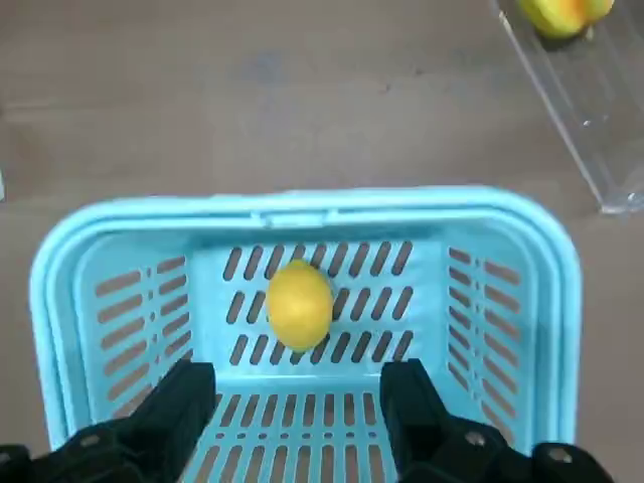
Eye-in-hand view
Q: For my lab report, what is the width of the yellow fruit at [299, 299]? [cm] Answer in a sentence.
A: Edge to edge, the yellow fruit at [299, 299] spans 6.0 cm.
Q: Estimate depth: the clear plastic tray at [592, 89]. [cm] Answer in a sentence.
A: The clear plastic tray at [592, 89] has a depth from the camera of 37.0 cm.
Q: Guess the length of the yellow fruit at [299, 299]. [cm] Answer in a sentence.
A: Along its longest axis, the yellow fruit at [299, 299] measures 8.5 cm.
